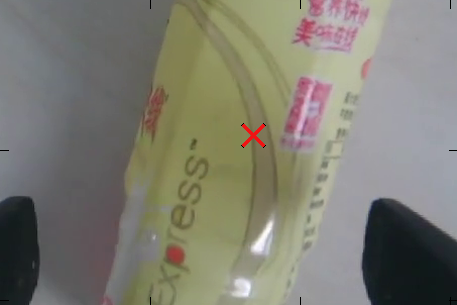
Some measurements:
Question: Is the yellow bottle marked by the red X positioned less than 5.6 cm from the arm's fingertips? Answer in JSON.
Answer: {"estimate": true}

